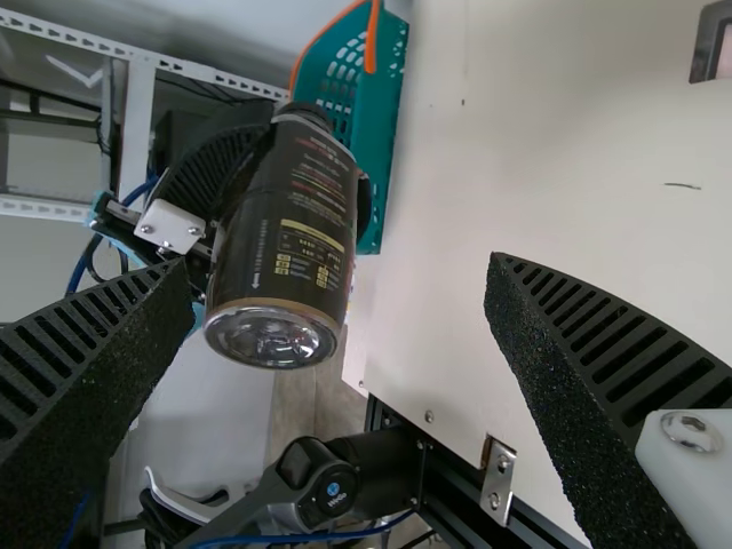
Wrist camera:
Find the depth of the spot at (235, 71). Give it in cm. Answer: 137.4 centimeters
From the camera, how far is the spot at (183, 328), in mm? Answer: 116 millimeters
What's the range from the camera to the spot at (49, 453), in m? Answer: 0.068 meters
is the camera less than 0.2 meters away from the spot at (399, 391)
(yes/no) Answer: No
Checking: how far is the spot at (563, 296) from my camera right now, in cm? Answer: 9.3 centimeters
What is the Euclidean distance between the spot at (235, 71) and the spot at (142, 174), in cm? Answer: 51.4 centimeters
